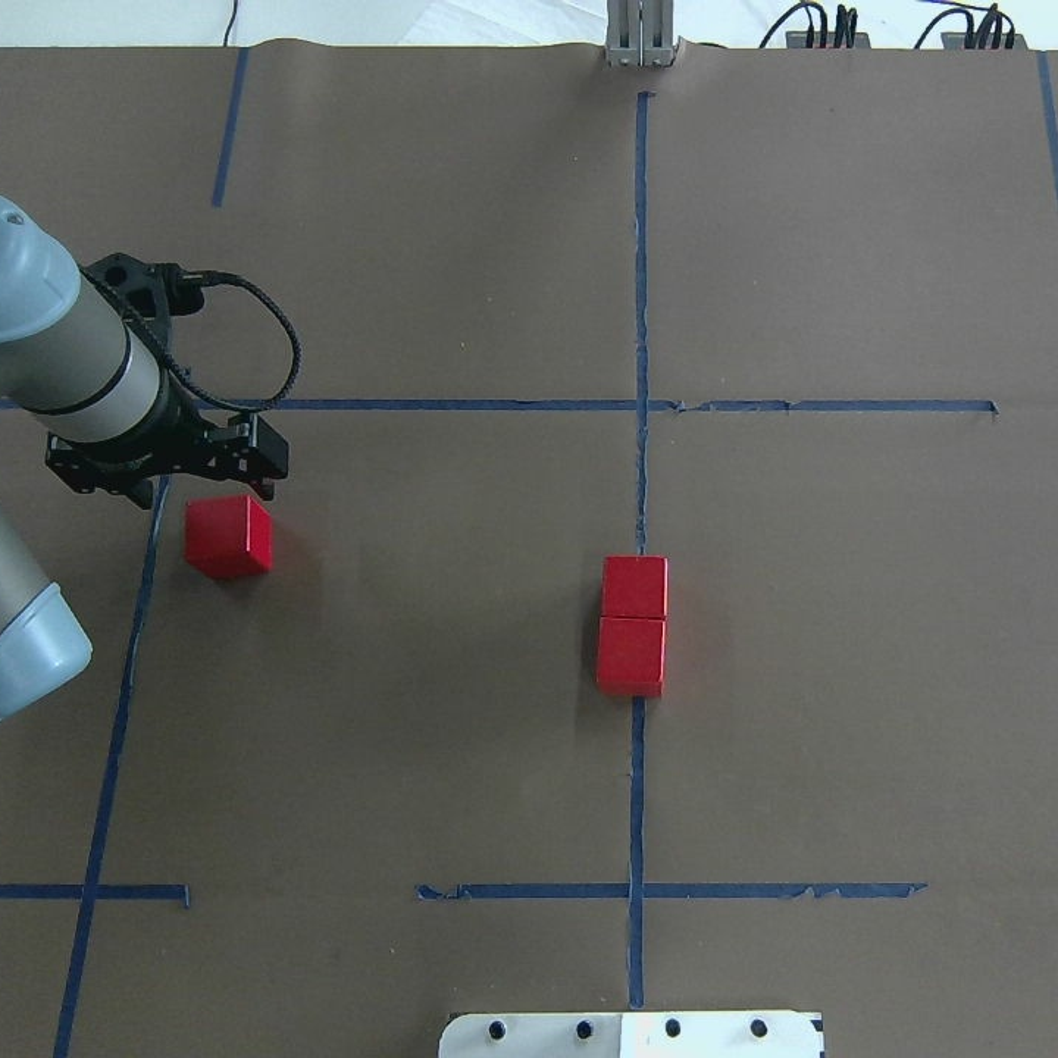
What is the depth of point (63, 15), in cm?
119.1
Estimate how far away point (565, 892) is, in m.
0.757
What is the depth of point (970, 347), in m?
0.926
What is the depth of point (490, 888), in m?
0.756
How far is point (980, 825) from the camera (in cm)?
77.6
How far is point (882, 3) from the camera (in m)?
1.205
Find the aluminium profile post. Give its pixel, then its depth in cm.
(639, 33), 99.2 cm
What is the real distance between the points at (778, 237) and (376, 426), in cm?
40.8
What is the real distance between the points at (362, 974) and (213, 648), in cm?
27.9
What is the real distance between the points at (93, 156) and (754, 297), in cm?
64.8
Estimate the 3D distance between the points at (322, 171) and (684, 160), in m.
0.345
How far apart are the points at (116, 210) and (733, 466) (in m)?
0.633
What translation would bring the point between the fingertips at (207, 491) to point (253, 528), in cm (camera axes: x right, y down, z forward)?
2.8, 2.8, 1.8
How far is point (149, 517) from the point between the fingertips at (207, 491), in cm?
10.0
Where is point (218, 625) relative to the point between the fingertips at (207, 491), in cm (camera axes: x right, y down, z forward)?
-0.6, 10.6, 3.2
